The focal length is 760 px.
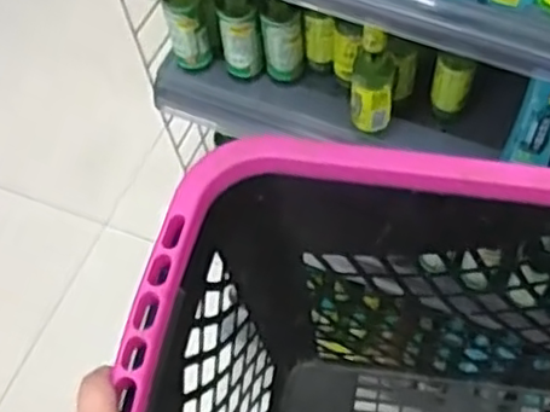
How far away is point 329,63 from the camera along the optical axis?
0.790 metres

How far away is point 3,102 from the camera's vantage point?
2014mm

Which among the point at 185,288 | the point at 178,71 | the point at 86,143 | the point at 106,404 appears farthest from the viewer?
the point at 86,143

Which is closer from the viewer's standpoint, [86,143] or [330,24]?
[330,24]

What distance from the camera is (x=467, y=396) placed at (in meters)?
0.925

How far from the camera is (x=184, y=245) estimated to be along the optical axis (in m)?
0.586

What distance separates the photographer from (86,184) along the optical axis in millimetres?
2077

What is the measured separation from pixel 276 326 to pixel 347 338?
0.125m

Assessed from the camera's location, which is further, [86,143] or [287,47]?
[86,143]

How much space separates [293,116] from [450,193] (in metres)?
0.292

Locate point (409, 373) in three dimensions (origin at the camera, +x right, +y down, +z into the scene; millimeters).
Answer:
(173, 217, 961)

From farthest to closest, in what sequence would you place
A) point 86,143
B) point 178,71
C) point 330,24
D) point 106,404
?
point 86,143
point 178,71
point 330,24
point 106,404

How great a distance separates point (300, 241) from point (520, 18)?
28.7cm

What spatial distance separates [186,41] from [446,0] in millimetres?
317

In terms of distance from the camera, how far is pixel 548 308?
0.744m

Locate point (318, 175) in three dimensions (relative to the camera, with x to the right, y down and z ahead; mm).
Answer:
(36, -24, 609)

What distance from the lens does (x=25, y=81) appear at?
203.2 centimetres

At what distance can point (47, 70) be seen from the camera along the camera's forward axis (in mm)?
2051

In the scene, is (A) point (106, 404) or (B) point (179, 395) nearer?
(A) point (106, 404)

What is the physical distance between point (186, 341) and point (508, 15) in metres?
0.356

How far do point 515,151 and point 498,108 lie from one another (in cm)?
9.5

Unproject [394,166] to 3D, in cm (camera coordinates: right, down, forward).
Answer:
(9.7, -3.2, 60.8)

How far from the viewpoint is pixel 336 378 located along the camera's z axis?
3.161 ft
